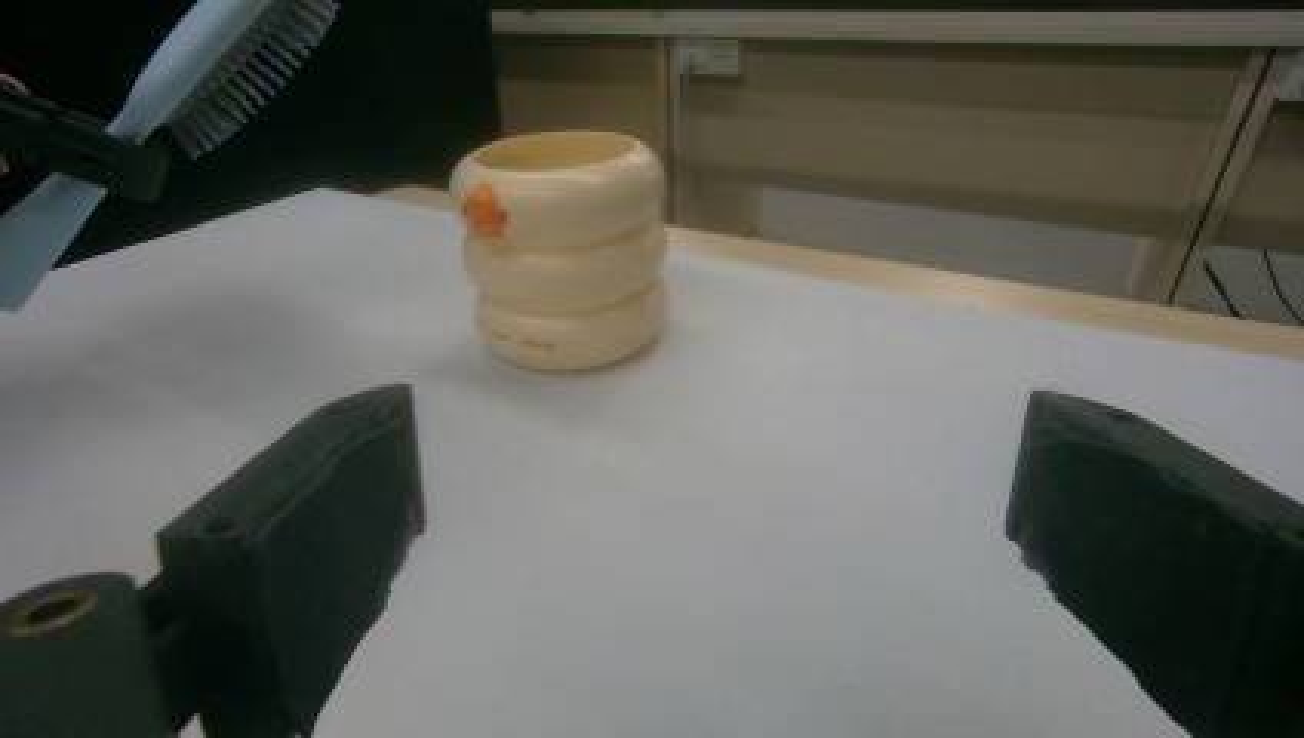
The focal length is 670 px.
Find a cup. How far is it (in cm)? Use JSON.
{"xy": [564, 247], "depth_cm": 30.1}
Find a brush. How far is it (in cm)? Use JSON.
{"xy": [186, 78], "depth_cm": 29.2}
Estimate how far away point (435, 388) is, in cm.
32.9
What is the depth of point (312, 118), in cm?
99.4
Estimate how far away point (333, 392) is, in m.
0.329
